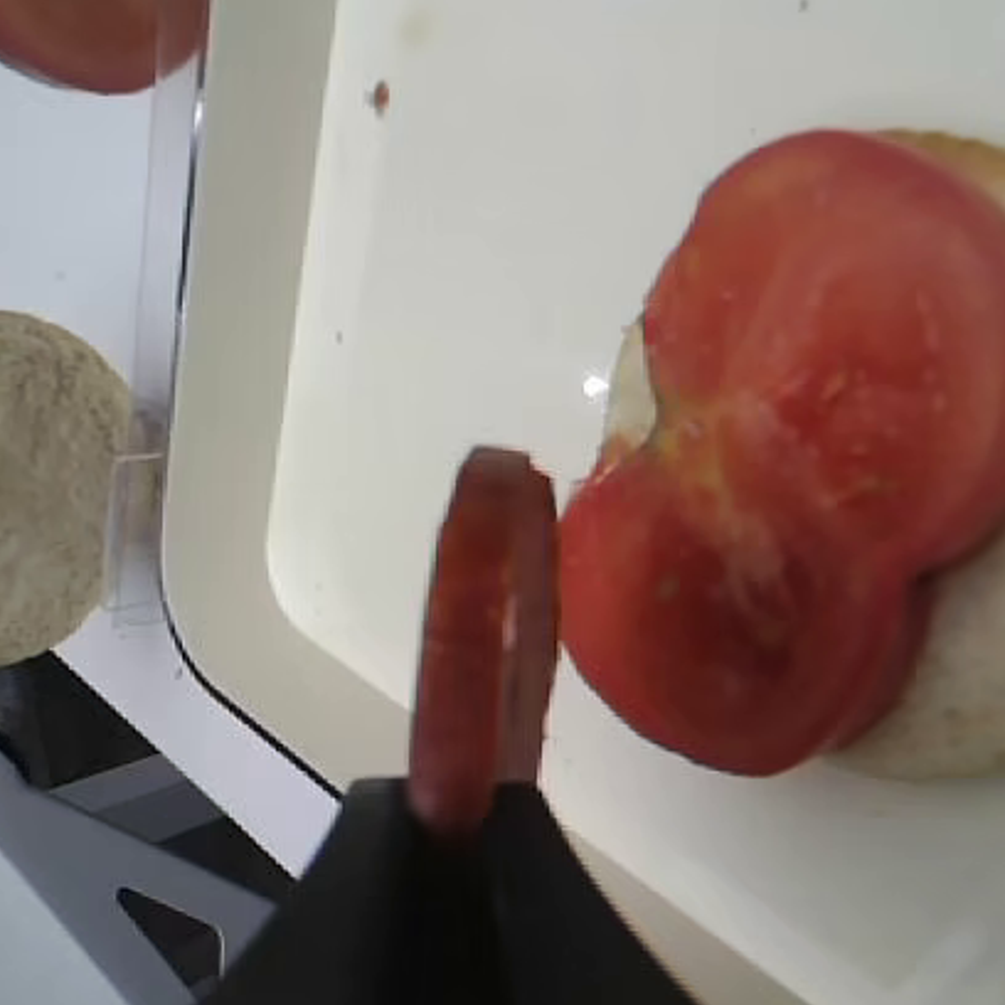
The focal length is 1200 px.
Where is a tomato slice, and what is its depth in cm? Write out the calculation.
Position in the image: (851, 328)
Opposite edges: (641, 733), (960, 181)
Size in pixels = √((960 − 641)² + (733 − 181)²) = 638 px
Actual size ≈ 8.8 cm
Depth = focal length × actual size / size in pixels = 1200 × 8.8 / 638 = 16.6 cm
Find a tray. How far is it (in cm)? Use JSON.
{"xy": [424, 272], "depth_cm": 23.4}
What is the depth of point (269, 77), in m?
0.24
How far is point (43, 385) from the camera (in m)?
0.28
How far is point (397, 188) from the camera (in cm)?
23.5
